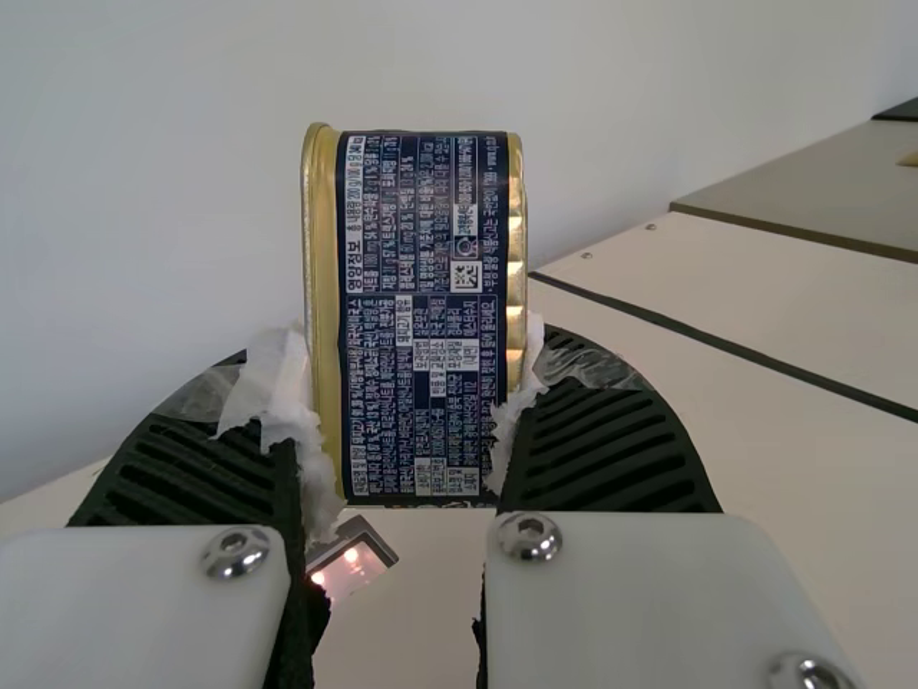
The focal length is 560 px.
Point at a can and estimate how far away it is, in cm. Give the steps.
Pixel: (428, 316)
Opposite edges: (414, 132), (422, 506)
Span in the image = sqrt((422 - 414)^2 + (506 - 132)^2) = 374 px
True span: about 7.7 cm
Depth = focal length * true span / span in the image = 560 * 7.7 / 374 = 11.5 cm
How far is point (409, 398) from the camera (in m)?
0.115
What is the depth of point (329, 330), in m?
0.113
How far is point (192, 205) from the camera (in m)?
0.486
